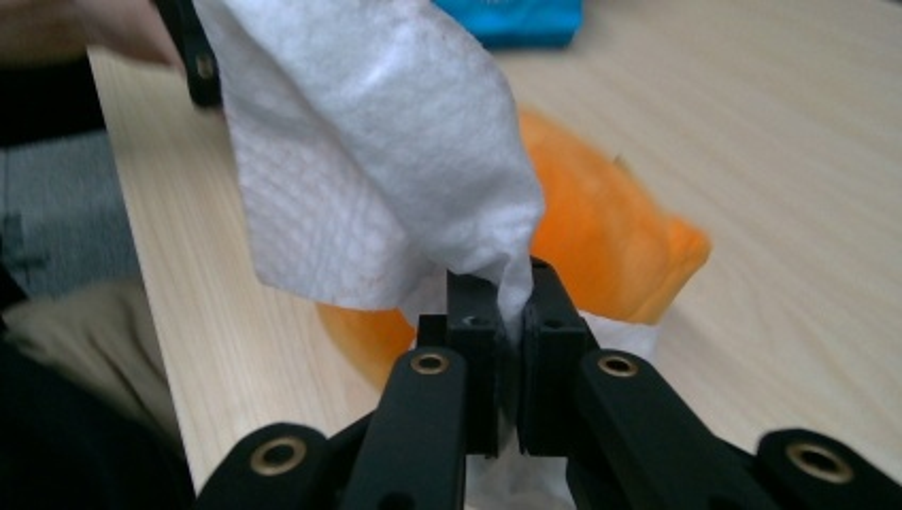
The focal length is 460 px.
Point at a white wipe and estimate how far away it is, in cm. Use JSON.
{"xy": [373, 160], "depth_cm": 7.9}
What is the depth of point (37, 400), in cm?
25.5
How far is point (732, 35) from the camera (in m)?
0.364
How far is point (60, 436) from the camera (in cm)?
24.6
